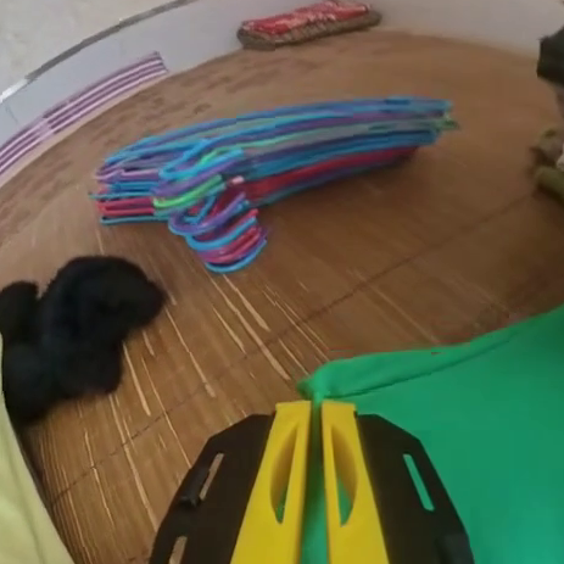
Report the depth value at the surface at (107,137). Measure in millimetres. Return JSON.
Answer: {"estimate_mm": 1160}
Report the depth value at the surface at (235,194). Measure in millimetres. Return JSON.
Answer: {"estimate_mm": 336}
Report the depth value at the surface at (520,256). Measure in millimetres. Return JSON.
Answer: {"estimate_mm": 320}
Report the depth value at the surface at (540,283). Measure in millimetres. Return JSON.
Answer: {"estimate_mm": 288}
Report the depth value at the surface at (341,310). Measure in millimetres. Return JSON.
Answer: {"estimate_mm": 314}
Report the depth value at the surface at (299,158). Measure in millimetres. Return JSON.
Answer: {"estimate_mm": 424}
